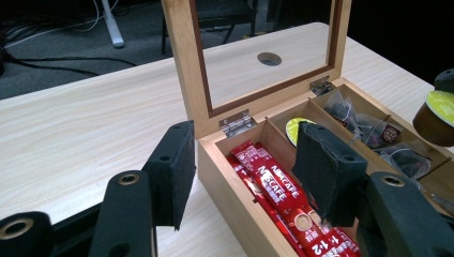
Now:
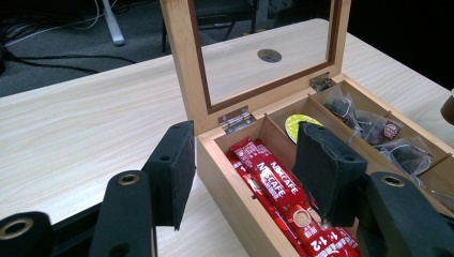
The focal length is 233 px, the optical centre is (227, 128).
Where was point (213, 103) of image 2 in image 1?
[214, 106]
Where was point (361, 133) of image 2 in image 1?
[361, 136]
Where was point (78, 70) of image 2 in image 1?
[78, 72]
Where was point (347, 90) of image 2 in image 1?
[347, 94]
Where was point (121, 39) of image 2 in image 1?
[121, 41]
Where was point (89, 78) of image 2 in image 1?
[88, 81]
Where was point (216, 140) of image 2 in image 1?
[217, 144]
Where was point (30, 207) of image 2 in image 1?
[30, 209]
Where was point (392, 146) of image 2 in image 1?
[392, 149]
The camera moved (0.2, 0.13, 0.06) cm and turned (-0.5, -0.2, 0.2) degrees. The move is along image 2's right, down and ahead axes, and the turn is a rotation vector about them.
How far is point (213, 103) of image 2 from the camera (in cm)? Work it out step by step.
Same point in image 1: (214, 106)
Lens distortion: small
Without the rotation = (214, 106) rotated by (0.5, 0.2, -0.2) degrees = (215, 104)
Shift in x = 215 - 213 = 2 px, too small to triangulate
Depth by eye ≈ 23.3 cm
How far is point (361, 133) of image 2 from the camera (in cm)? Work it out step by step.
Same point in image 1: (361, 136)
Lens distortion: small
Without the rotation = (361, 136) rotated by (0.5, 0.2, -0.2) degrees = (362, 134)
Shift in x = 362 - 361 = 1 px, too small to triangulate
Depth by eye ≈ 27.3 cm
